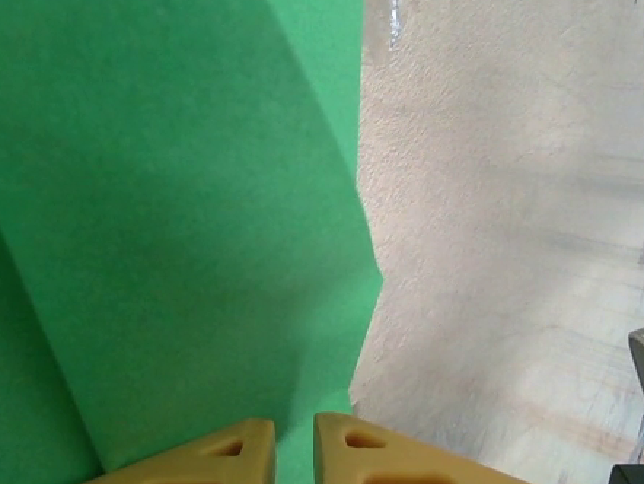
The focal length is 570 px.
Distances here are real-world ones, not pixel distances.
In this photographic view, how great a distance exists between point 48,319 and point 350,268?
5.7 cm

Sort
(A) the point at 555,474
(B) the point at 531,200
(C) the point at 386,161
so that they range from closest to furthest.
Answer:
(C) the point at 386,161 → (B) the point at 531,200 → (A) the point at 555,474

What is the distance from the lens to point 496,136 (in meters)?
0.152

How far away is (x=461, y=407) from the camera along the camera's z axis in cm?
17.5

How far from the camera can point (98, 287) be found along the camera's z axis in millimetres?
64

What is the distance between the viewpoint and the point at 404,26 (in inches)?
4.21

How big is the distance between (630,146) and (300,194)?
25.2 centimetres

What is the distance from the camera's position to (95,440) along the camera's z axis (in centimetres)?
6.9

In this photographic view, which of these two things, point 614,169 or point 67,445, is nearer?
point 67,445

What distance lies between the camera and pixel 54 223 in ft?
0.191

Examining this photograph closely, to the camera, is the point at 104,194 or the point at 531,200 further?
the point at 531,200

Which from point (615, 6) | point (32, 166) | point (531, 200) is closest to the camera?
point (32, 166)

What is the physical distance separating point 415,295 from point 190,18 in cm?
8.7

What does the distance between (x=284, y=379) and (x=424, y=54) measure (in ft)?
0.227

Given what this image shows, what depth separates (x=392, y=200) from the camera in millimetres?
117

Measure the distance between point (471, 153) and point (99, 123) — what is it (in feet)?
0.338

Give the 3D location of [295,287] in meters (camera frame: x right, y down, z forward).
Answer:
(-0.005, 0.007, 0.093)

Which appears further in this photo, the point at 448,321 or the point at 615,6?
the point at 615,6

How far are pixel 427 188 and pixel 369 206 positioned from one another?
24mm

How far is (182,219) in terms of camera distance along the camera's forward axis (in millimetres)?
72

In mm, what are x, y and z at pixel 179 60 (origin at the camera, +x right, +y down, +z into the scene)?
(-17, -22, 66)

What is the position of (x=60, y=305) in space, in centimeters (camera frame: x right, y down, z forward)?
(-2.9, 0.7, 6.1)

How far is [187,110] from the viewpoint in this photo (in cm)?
6.9
